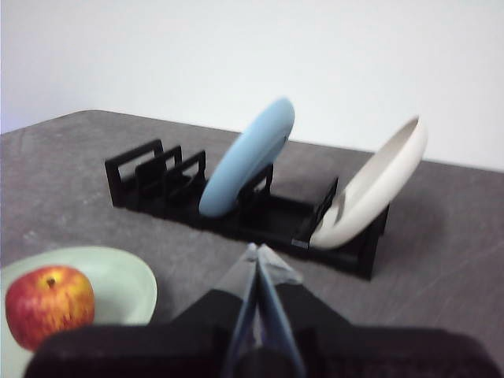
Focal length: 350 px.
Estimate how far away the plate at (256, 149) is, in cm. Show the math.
True span ≈ 17.6 cm
Edge pixels: (200, 212), (292, 107)
Apparent span = √((292 − 200)² + (212 − 107)²) = 140 px
Distance = focal length × true span ÷ apparent span = 350 × 17.6 ÷ 140 = 44.0 cm
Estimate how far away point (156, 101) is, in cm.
95.0
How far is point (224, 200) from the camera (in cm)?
43.6
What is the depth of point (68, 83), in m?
1.025
